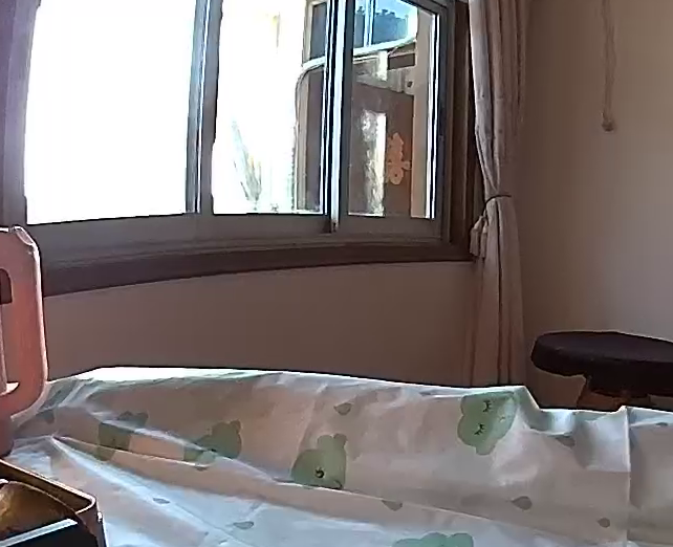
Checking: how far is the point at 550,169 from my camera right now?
approximately 2575 millimeters
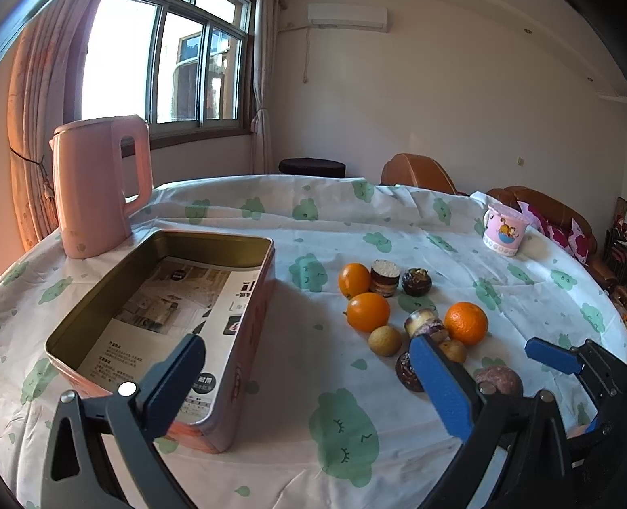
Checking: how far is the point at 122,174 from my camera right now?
approximately 300 millimeters
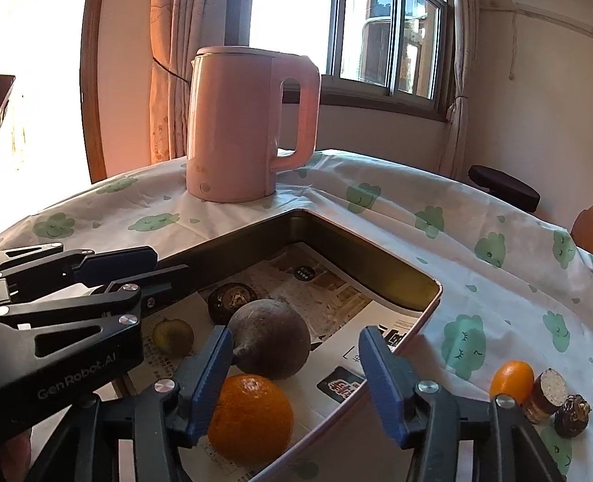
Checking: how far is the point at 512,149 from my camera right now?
approximately 1689 millimeters
